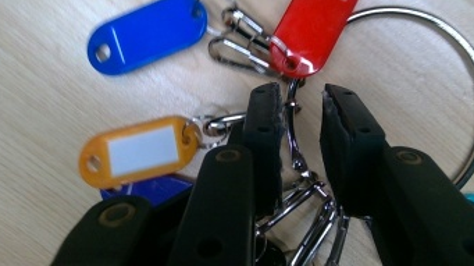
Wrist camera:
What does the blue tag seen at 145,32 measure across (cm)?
2.0 centimeters.
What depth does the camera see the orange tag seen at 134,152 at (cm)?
12.0 centimeters.
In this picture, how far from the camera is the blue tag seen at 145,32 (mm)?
113 millimeters.
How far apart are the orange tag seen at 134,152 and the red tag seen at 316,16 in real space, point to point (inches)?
3.5 inches.
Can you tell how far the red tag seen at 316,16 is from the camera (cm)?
11.2 centimeters.
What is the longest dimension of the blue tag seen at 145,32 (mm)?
47 millimeters.
